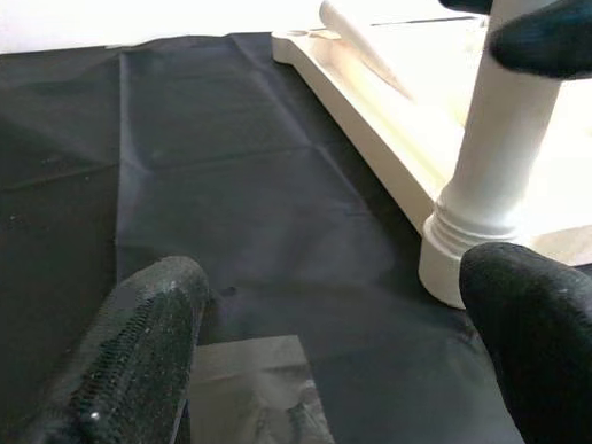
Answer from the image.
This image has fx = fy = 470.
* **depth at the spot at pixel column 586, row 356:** 0.063 meters.
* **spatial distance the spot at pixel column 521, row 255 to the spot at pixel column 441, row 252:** 0.156 meters.
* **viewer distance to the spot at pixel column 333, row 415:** 0.197 meters.
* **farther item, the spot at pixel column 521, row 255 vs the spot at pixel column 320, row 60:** The spot at pixel column 320, row 60.
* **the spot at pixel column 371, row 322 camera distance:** 0.240 meters.
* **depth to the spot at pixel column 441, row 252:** 0.239 meters.
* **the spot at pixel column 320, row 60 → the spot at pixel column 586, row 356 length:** 0.538 meters.
